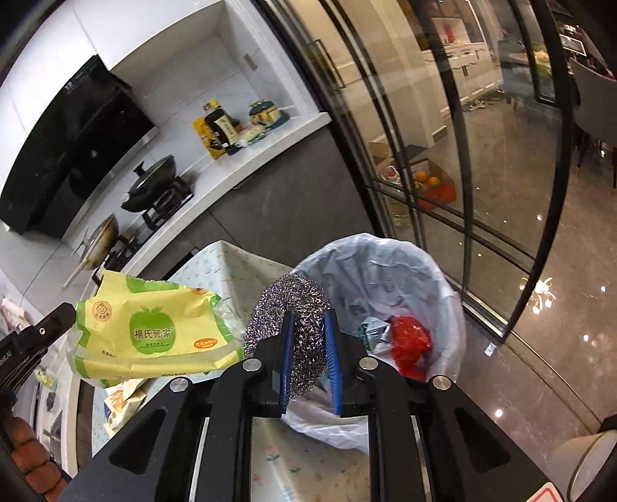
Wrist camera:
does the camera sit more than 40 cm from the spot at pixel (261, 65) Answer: yes
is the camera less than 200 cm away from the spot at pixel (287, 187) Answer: yes
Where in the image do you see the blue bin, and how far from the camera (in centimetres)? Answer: This image doesn't seem to have a blue bin in it.
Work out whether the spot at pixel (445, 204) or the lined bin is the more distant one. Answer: the spot at pixel (445, 204)
